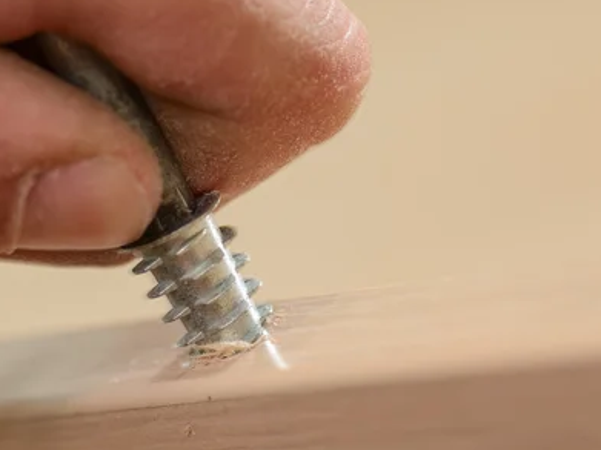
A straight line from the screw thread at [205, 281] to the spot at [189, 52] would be 0.026 m long.
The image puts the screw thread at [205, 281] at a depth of 0.170 m.
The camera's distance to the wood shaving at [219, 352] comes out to 0.165 m.
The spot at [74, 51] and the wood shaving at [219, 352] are 0.031 m apart.
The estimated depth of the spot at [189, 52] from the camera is 0.153 m.
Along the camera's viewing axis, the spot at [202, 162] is 0.165 m out.
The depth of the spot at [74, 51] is 0.157 m.
